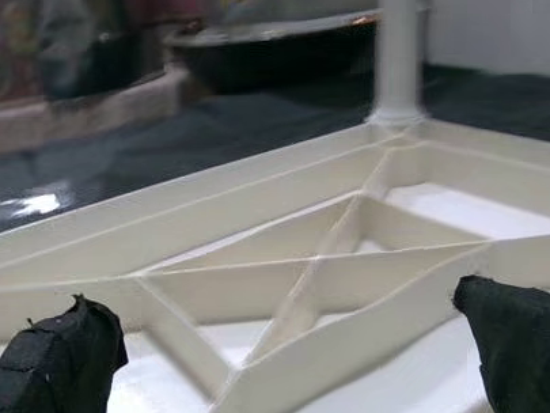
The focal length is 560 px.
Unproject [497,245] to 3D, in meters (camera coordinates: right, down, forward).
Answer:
(0.117, 0.020, 0.295)

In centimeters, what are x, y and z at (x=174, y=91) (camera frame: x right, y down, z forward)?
(-19.9, -22.7, 112.7)

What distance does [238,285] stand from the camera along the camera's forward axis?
0.983 feet

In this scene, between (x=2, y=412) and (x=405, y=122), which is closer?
(x=2, y=412)

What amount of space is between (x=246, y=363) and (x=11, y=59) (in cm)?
96.7

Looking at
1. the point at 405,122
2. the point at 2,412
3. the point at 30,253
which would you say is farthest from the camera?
the point at 405,122

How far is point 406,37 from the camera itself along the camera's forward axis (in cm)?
52.7

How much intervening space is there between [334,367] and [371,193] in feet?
0.643

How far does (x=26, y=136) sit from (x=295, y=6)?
0.535 m

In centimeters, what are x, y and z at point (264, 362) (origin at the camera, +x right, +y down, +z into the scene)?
(-0.4, 6.2, 21.8)

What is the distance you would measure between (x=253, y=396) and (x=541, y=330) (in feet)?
0.501

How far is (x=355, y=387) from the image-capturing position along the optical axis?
0.235m

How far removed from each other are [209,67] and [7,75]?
1.268 feet

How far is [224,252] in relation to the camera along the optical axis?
0.336 meters

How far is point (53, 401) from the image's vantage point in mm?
72

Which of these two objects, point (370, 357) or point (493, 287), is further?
point (370, 357)

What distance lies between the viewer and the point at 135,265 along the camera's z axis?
0.362 m

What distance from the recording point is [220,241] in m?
0.394

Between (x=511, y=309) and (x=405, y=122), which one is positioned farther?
(x=405, y=122)

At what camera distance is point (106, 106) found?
1067mm

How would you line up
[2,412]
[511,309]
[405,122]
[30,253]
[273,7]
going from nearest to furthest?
[2,412] → [511,309] → [30,253] → [405,122] → [273,7]

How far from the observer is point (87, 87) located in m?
1.062

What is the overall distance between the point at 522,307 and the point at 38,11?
1.093m
